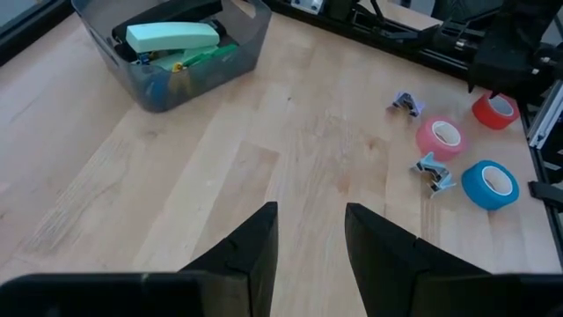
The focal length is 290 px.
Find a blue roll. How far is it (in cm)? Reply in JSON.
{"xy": [490, 184], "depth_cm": 36.5}
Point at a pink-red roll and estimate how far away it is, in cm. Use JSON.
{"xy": [440, 136], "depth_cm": 39.7}
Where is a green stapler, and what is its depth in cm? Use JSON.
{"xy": [171, 36], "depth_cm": 34.1}
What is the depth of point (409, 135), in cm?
41.0
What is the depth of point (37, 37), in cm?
36.6
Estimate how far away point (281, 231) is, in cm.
30.0
